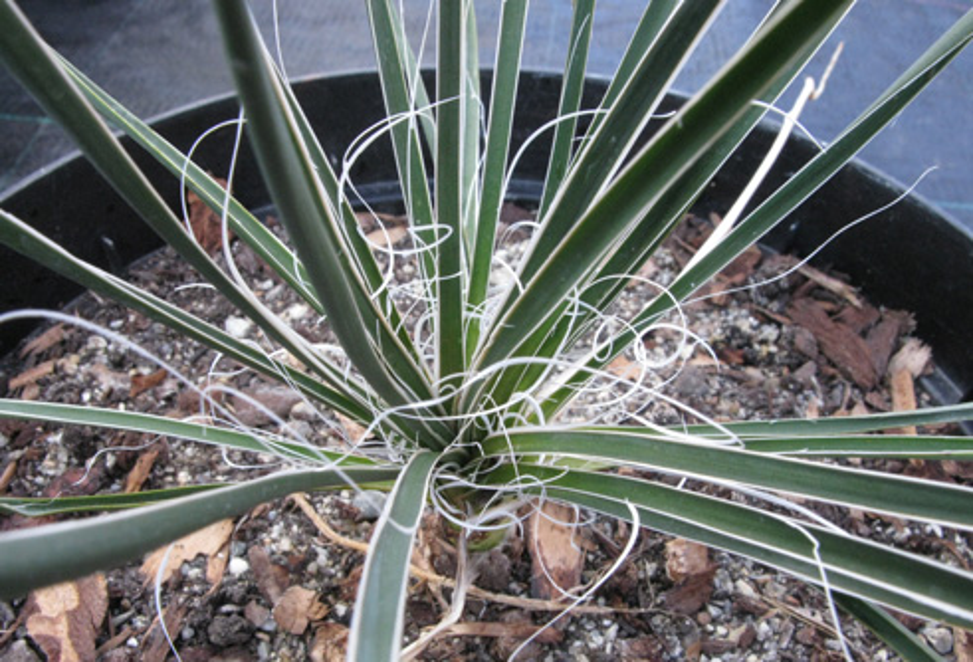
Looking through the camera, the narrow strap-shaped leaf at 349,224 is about 26 centimeters away.
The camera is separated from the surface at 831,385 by 34 centimeters.
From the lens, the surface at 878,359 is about 34 centimeters away.
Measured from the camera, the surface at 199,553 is 29 centimeters away.
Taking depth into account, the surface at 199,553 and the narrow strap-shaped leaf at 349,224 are 11 centimeters apart.
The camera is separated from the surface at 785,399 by 33 centimeters.
